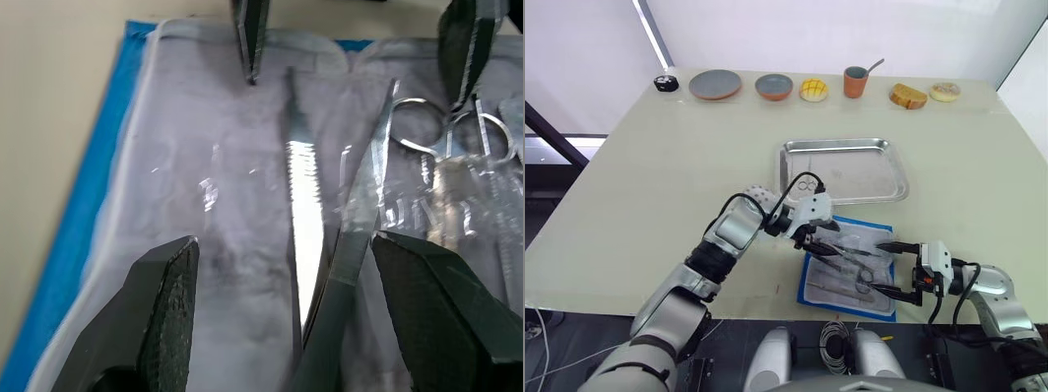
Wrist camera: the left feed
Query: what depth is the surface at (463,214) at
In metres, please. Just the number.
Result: 0.120
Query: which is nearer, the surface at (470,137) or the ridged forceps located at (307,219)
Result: ridged forceps located at (307,219)
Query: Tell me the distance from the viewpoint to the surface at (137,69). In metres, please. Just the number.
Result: 0.153
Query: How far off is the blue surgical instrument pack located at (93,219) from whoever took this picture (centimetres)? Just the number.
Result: 11.8
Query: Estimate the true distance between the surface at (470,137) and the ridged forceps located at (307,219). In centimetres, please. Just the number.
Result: 6.9
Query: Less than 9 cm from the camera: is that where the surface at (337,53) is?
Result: No.
